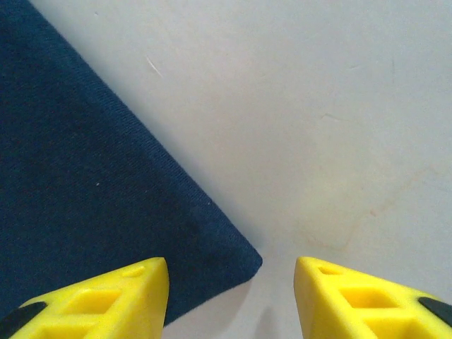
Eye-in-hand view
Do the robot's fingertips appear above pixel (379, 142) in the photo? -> no
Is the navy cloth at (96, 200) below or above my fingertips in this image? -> above
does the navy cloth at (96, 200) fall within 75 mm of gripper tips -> yes
